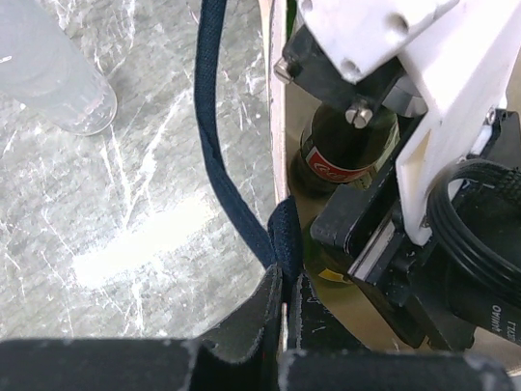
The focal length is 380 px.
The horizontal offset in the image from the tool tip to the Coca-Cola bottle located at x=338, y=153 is 2.4 cm to the right.
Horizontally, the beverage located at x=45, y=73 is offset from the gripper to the left.
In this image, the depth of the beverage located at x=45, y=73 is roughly 26.8 cm.
